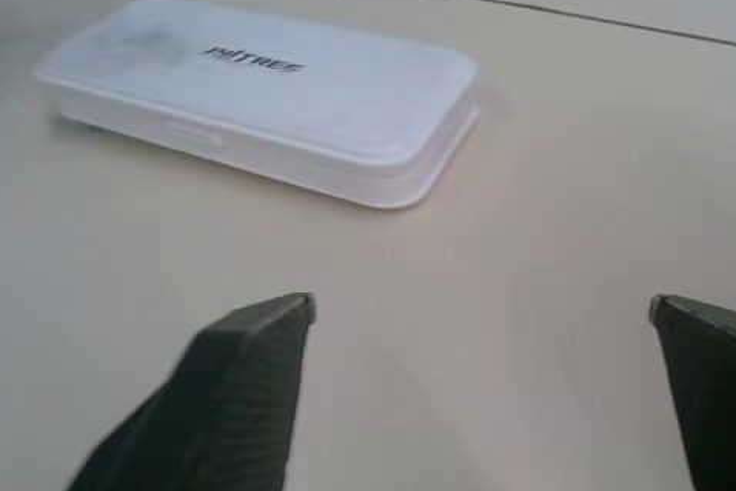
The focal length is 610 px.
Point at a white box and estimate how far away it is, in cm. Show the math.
Location: (268, 71)
Opposite edges: (48, 56), (462, 137)
Span in pixels = √((462 - 48)² + (137 - 56)²) = 422 px
True span ≈ 18.0 cm
Depth = focal length × true span / span in pixels = 610 × 18.0 / 422 = 26.0 cm
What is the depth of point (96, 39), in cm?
26.5
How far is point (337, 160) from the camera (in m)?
0.21
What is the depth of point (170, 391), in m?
0.06
